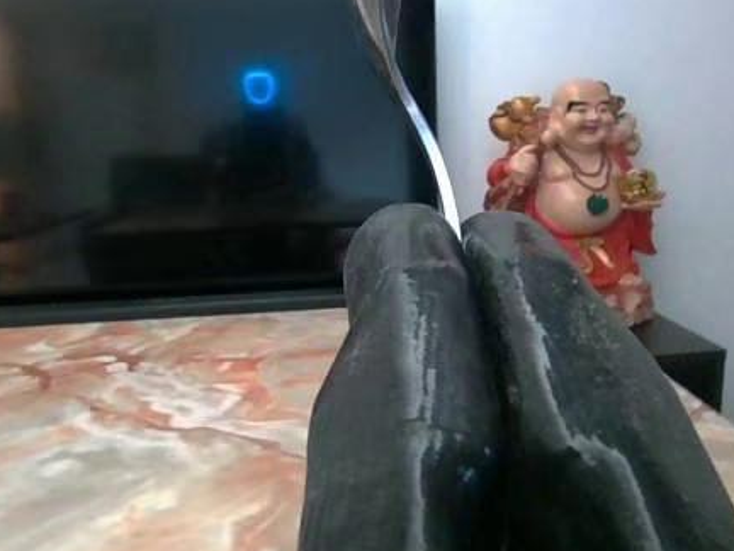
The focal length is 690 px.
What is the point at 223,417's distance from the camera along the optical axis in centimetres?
56.5

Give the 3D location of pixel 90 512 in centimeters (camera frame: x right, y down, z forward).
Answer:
(-17.5, 15.0, 43.1)

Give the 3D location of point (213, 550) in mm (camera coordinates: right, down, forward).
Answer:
(-88, 156, 389)

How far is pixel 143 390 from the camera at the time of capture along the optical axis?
63.2 centimetres

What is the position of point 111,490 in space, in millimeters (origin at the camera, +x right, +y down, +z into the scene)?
(-172, 145, 458)

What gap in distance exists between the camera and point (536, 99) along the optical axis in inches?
50.93

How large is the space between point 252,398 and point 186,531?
7.87 inches

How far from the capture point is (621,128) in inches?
51.28

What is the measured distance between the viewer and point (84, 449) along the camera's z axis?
1.697ft

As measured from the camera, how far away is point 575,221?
125.8 centimetres

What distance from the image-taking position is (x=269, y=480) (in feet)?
1.524

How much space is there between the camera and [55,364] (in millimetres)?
715

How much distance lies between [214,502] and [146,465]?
0.262 ft

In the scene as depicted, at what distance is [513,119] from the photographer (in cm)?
128.9

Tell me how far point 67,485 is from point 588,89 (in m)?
1.102

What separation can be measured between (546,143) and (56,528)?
107.6cm
